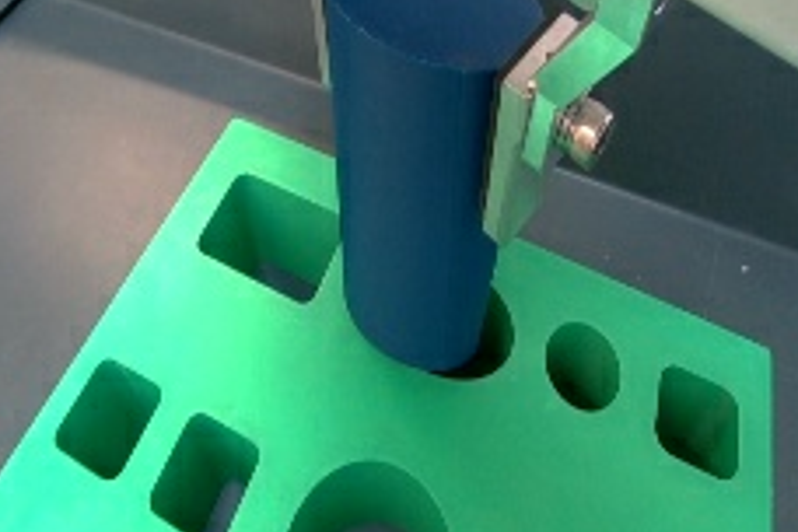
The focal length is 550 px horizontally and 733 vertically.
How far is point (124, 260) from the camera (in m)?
0.274
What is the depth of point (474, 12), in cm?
12.9
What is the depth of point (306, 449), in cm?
18.0
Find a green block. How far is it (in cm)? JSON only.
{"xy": [607, 484], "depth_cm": 17.6}
